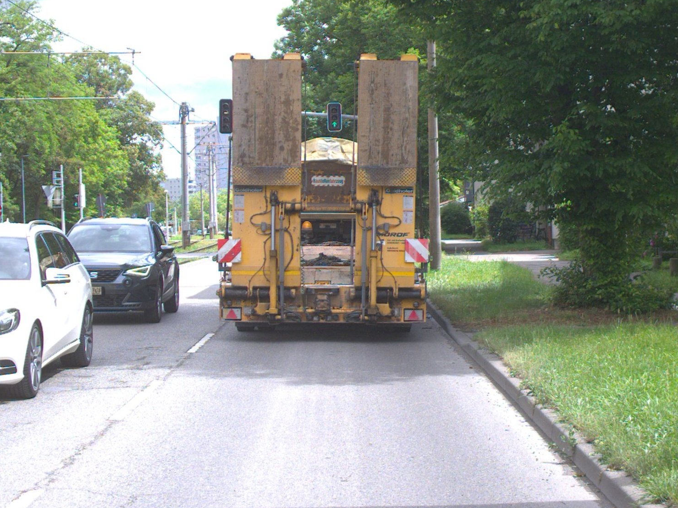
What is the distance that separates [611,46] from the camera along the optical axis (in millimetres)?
19821

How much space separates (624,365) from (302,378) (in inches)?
128

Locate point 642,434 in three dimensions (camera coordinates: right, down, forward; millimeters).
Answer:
(1786, 1057, 9283)

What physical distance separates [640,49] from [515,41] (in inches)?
72.8

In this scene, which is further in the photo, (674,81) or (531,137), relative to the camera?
(531,137)

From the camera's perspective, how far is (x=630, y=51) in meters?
18.9

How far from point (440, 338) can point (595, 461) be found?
36.6 ft

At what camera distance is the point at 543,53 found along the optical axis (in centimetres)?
2006

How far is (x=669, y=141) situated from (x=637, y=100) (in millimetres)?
735

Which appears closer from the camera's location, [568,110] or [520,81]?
[568,110]

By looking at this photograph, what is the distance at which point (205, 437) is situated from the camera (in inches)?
441

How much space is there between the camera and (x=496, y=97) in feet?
77.1

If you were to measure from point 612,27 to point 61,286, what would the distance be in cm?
703

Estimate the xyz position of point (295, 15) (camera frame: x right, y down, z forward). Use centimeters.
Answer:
(-193, -1066, 7057)

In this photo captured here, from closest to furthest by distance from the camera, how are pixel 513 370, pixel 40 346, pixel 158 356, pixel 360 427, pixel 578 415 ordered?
pixel 578 415 < pixel 360 427 < pixel 40 346 < pixel 513 370 < pixel 158 356

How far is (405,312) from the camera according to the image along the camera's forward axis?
739 inches

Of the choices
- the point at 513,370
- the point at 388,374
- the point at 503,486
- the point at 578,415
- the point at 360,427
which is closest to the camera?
the point at 503,486

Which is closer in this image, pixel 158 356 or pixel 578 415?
pixel 578 415

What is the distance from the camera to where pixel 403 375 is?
15.6m

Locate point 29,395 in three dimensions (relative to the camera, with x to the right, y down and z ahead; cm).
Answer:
(-259, 118, 1314)

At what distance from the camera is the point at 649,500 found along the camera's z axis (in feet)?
26.0

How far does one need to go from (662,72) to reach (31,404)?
9.95m

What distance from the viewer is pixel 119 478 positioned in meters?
9.36
